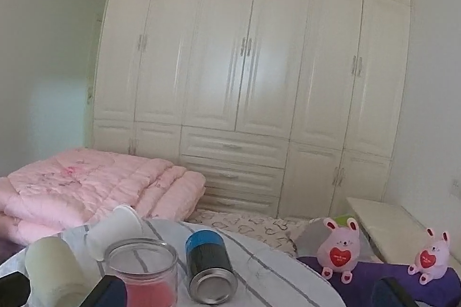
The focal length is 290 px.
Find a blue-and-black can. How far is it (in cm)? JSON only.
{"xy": [212, 285], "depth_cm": 36.8}
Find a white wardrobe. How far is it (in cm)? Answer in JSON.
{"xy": [252, 56], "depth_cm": 189.8}
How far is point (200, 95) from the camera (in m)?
2.013
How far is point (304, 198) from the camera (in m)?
2.172
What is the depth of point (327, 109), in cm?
197.0
